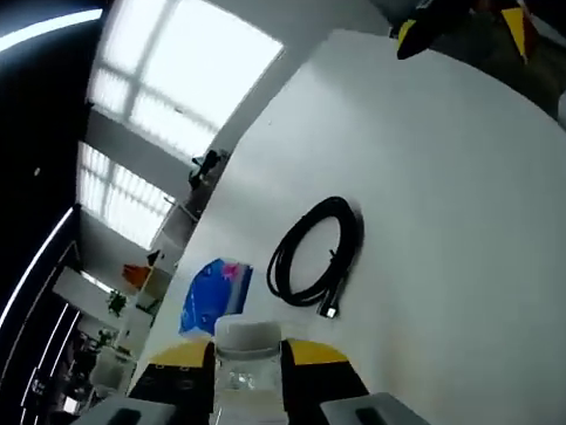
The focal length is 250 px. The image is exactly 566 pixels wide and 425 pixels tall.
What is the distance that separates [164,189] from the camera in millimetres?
3400

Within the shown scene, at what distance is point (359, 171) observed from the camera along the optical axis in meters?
0.31

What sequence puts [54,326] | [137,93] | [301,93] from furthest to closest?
[54,326], [137,93], [301,93]

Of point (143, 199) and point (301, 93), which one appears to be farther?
point (143, 199)

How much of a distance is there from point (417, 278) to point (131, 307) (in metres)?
3.89

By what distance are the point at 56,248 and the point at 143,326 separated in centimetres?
306.4

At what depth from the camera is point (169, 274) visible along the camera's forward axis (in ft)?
10.60

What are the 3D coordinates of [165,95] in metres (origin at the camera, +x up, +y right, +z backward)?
(1.330, -1.258, -2.323)

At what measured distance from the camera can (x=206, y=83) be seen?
219.5cm

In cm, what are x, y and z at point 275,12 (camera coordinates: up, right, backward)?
(166.6, 0.4, -156.7)

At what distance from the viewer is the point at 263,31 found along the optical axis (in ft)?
5.63

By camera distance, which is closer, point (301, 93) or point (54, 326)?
point (301, 93)

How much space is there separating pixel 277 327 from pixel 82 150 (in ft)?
14.77

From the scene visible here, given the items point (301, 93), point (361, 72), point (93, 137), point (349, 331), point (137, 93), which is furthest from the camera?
point (93, 137)

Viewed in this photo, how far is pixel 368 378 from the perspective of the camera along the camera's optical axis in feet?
0.47

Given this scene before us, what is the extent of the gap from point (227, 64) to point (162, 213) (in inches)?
108.98

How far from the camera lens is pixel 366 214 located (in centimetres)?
25.3

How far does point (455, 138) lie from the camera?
0.19m

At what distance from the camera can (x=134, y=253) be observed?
467.0 cm

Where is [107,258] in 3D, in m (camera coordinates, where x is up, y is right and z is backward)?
(-1.066, -4.182, -4.802)

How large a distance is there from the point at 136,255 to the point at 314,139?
541.8 centimetres

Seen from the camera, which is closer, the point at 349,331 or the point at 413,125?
the point at 349,331

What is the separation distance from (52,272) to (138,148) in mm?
3752
